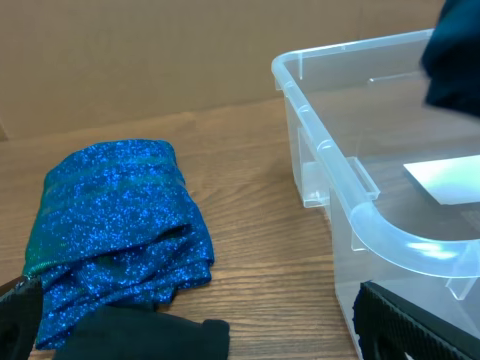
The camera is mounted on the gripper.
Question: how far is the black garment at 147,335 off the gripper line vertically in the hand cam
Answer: down by 12.1 cm

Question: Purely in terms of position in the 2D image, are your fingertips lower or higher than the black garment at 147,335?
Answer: higher

